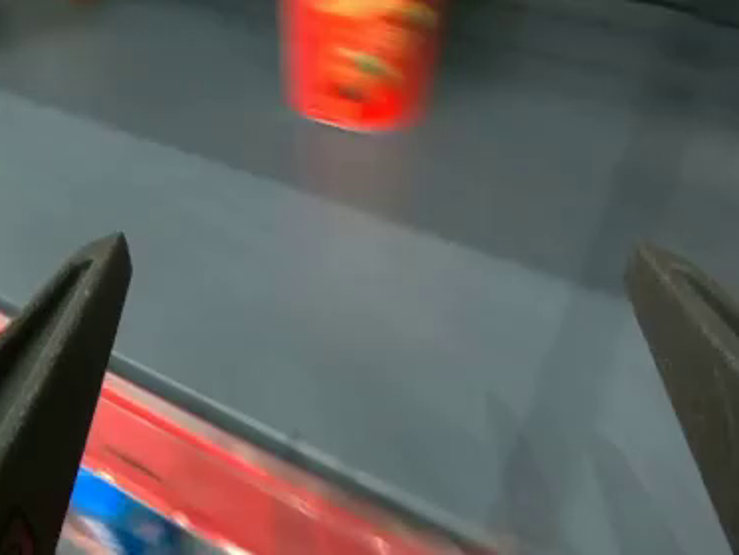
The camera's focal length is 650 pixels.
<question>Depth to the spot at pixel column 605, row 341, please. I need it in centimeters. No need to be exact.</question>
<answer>26 cm, roughly.</answer>
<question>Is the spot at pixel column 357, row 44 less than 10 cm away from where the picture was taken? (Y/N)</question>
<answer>N</answer>
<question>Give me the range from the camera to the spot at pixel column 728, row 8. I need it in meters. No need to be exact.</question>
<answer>It's 0.37 m away.</answer>
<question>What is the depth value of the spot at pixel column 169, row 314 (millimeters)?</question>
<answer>I'd estimate 256 mm.</answer>
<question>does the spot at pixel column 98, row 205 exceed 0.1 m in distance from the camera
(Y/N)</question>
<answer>Y</answer>
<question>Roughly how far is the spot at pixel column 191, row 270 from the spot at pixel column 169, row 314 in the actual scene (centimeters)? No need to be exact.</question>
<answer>About 2 cm.</answer>
